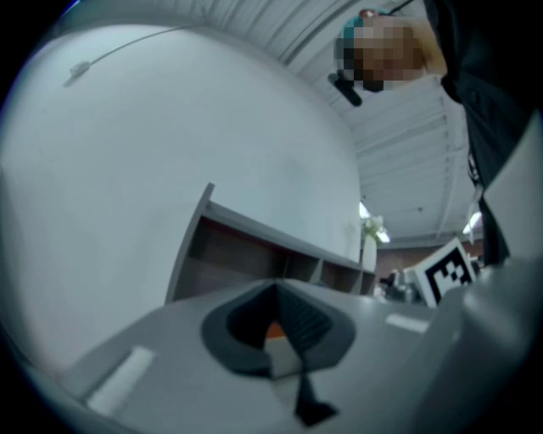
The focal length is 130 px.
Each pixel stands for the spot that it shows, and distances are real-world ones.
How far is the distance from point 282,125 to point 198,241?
601 millimetres

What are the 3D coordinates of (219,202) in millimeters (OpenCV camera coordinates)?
(-145, -40, 332)

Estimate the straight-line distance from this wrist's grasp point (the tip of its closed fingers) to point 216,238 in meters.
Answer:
0.252

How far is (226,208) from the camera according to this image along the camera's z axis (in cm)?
33.8

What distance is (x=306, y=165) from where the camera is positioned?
0.575 metres

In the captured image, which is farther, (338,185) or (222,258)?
(338,185)

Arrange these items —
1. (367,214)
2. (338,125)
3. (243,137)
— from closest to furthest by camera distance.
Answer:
(243,137) < (338,125) < (367,214)

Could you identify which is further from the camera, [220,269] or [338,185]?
[338,185]

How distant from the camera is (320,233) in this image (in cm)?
54.9

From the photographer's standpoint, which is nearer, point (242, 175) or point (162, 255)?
point (162, 255)

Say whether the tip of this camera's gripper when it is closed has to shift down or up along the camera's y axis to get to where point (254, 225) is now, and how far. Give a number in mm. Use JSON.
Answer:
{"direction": "up", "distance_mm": 29}

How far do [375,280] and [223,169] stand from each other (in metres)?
0.893

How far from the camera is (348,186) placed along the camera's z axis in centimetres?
82.2

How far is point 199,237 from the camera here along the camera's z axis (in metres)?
0.289

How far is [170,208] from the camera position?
26.4 centimetres

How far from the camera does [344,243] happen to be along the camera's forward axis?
2.190ft

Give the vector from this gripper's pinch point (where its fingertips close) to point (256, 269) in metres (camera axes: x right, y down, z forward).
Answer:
(-0.055, 0.103, 0.247)

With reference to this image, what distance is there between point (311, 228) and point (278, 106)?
64.9 cm

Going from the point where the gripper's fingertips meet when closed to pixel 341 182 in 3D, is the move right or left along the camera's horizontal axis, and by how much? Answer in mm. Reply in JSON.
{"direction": "right", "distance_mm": 441}

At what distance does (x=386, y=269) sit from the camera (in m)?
4.116

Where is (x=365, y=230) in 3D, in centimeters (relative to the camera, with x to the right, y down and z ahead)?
(56.5, 8.7, 68.0)

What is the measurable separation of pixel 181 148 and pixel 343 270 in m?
0.760

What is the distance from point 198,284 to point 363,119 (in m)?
1.989

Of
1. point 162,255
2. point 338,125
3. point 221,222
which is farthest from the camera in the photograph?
point 338,125

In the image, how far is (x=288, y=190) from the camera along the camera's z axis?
0.479m

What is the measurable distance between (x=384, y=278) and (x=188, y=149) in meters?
6.697

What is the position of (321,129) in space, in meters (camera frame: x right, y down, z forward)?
(0.339, -0.615, 0.762)
